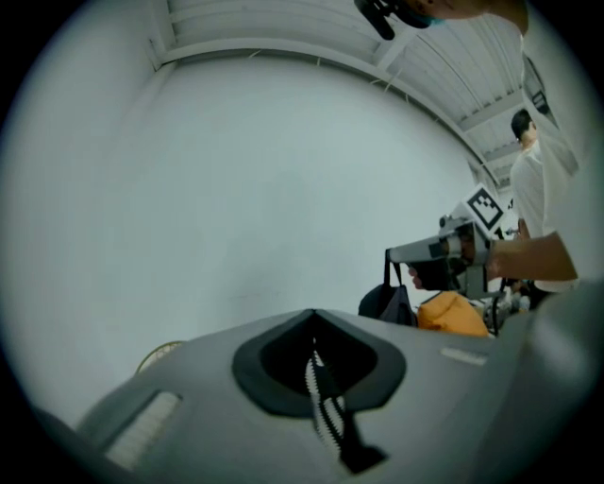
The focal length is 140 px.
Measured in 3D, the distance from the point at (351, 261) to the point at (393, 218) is 43.6 cm.
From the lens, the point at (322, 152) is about 76.7 cm away.
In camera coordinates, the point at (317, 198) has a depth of 73.0 cm.
